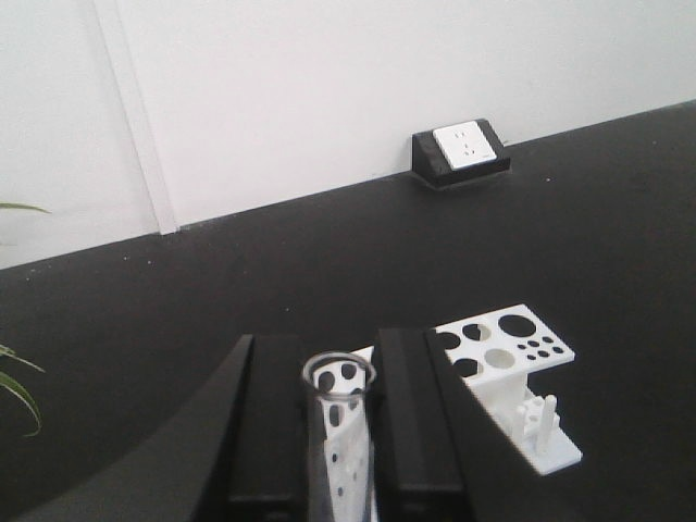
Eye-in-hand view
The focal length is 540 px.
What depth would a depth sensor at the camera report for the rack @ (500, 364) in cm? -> 43.2
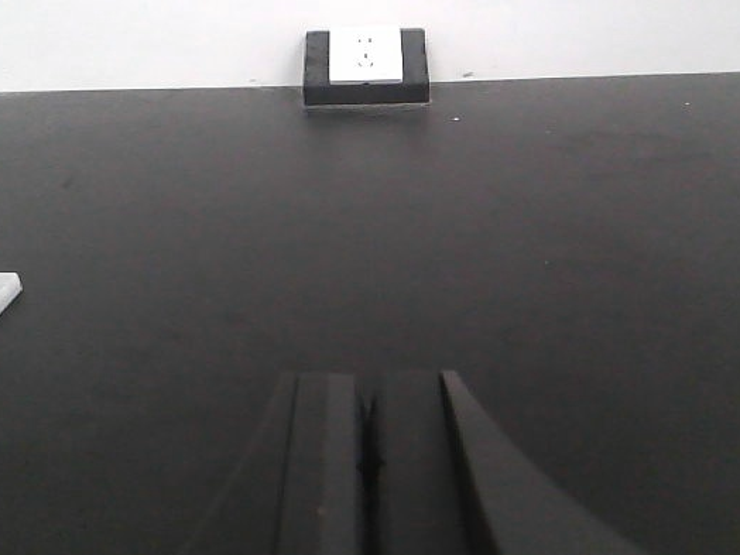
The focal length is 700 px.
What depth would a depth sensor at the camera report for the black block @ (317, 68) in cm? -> 81.5
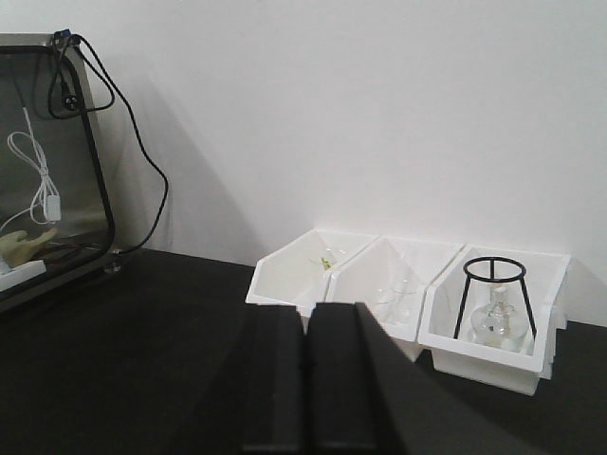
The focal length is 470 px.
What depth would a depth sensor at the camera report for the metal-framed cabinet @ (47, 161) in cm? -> 107.4
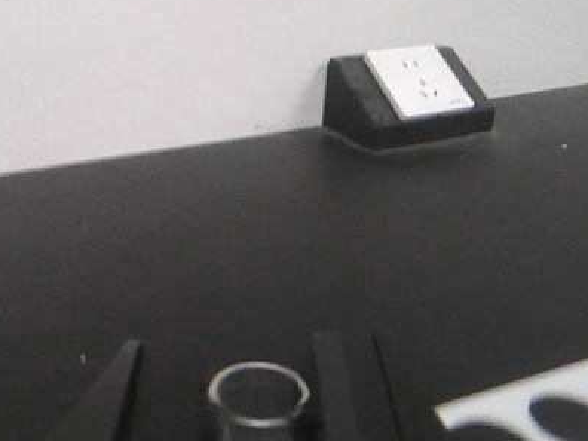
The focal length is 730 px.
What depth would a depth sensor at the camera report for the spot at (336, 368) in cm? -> 11.3
